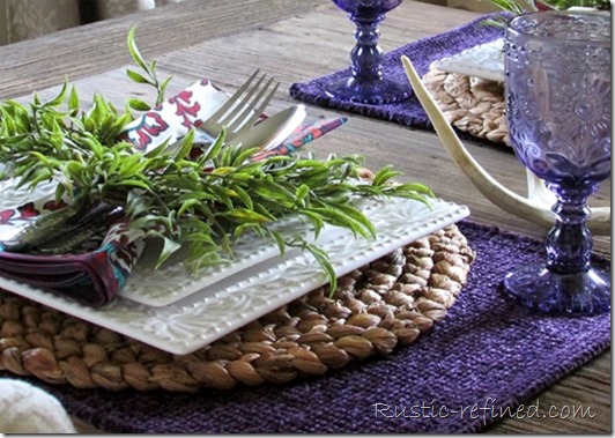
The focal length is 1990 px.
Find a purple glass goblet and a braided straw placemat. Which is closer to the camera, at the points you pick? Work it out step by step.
Purple glass goblet: pixel (562, 146), depth ≈ 130.3 cm
Braided straw placemat: pixel (469, 103), depth ≈ 169.9 cm
Compare the depths: 130.3 < 169.9
Answer: purple glass goblet
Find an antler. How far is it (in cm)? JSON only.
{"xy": [487, 182], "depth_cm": 140.6}
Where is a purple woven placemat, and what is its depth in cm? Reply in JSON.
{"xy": [397, 72], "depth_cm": 183.7}
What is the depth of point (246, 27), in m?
2.02
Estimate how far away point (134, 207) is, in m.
1.27
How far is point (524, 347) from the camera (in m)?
1.26
